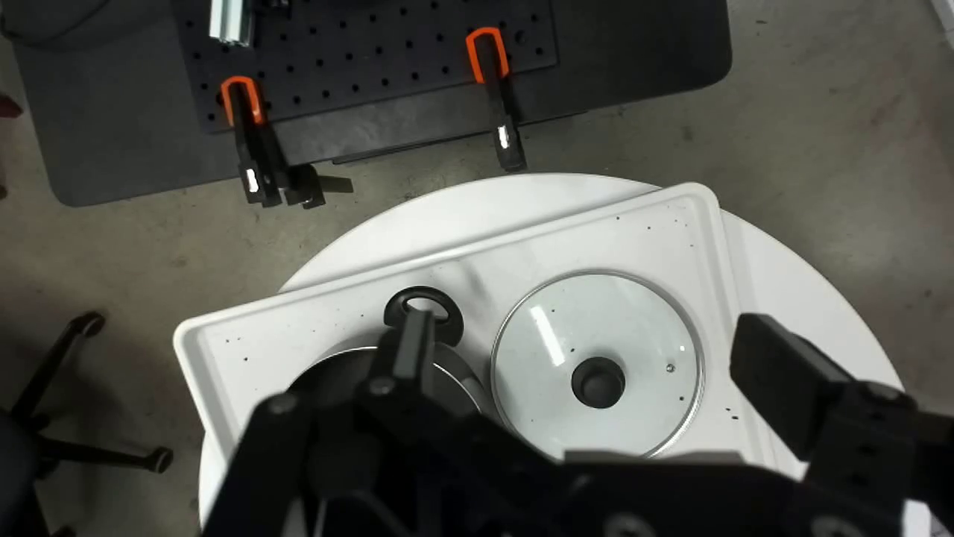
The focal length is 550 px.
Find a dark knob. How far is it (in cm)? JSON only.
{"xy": [598, 381], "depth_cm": 58.7}
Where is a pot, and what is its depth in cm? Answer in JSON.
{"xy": [336, 374], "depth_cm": 67.7}
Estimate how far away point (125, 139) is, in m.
0.506
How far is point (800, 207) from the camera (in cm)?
126.8
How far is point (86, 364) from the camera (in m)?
1.612
